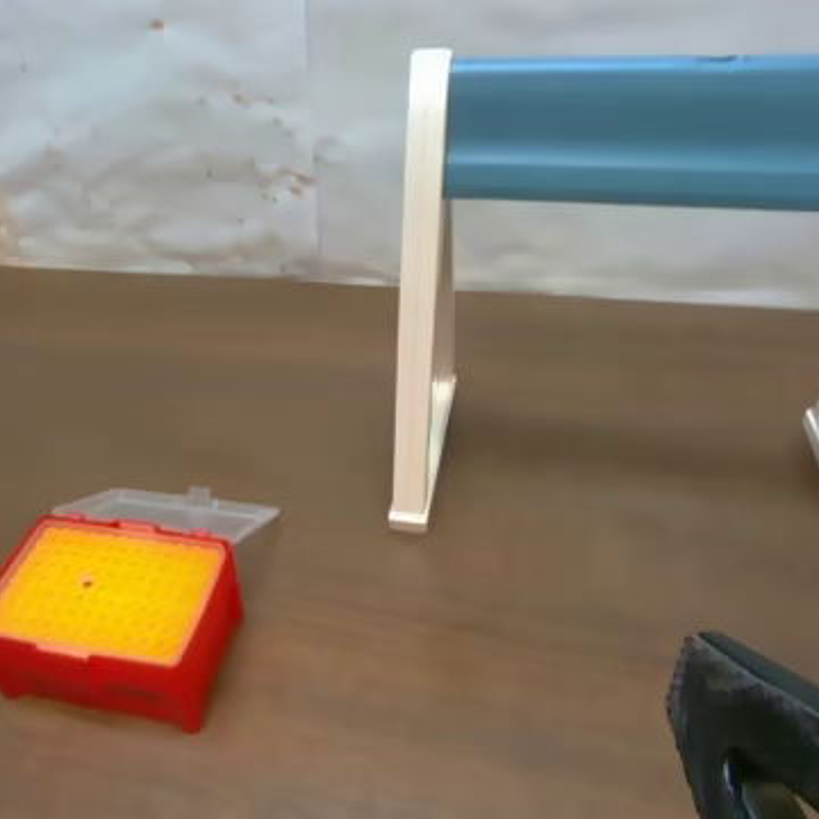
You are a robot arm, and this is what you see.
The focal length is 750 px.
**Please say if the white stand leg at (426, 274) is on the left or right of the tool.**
Right.

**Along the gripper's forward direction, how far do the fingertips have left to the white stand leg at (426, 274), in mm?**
338 millimeters.

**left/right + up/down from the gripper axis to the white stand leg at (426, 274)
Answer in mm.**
52 millimeters right and 56 millimeters down.

